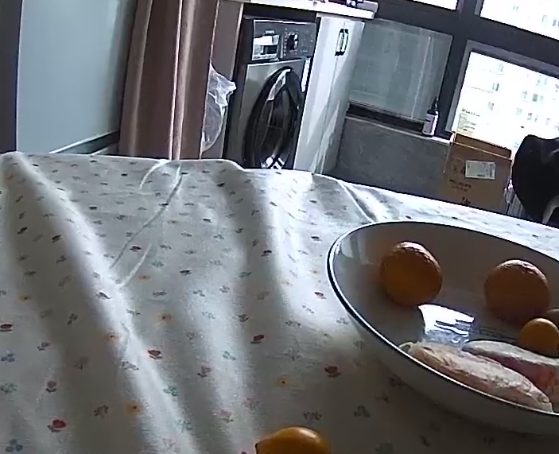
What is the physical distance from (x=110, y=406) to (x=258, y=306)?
12.1 cm

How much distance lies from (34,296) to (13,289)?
0.66 inches

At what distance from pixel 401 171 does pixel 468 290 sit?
2.611m

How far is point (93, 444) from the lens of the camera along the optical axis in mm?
219

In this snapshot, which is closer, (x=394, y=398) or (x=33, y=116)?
(x=394, y=398)

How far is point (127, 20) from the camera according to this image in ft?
3.890

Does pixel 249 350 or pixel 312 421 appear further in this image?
pixel 249 350

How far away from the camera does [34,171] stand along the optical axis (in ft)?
1.604

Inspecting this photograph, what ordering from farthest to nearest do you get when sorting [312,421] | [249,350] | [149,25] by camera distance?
[149,25] > [249,350] > [312,421]

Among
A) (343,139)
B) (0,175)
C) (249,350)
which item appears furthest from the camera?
(343,139)

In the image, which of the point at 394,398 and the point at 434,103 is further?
the point at 434,103

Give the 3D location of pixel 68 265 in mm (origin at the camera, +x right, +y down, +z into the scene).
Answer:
(-123, 19, 331)

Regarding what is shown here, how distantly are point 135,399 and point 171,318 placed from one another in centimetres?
7.9

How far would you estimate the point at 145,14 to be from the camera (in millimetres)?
1194

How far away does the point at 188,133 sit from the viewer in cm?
143.1

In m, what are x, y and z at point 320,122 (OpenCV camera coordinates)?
(0.179, -0.471, 2.629)

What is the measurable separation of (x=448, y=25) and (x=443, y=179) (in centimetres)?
82.8

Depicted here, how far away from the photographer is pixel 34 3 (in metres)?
0.905

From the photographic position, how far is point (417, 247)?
350 millimetres

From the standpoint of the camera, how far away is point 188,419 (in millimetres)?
244

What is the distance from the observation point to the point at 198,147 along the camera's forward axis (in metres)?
1.442

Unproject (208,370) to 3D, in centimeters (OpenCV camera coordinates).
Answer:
(-3.4, 6.7, 27.6)

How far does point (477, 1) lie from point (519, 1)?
207 mm
